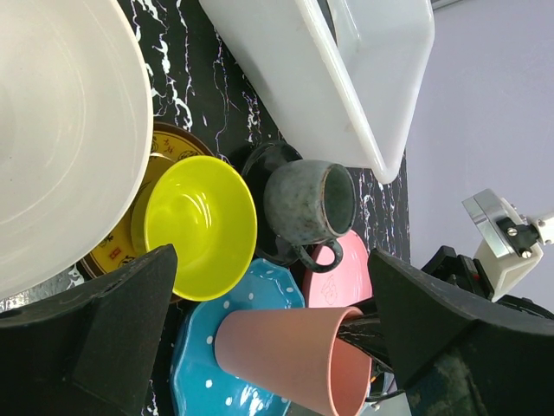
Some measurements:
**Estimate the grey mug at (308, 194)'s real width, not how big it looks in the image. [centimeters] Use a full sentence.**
In reality, the grey mug at (308, 194) is 10.3 centimeters wide.

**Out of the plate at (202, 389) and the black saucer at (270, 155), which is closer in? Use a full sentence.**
Between the plate at (202, 389) and the black saucer at (270, 155), the one closer to the camera is the plate.

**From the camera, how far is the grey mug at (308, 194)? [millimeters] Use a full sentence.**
The estimated depth of the grey mug at (308, 194) from the camera is 337 millimeters.

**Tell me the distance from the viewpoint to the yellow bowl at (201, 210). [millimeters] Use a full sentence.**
The yellow bowl at (201, 210) has a depth from the camera of 309 millimeters.

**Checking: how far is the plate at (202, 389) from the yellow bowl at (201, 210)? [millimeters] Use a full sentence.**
The distance of the plate at (202, 389) from the yellow bowl at (201, 210) is about 167 millimeters.

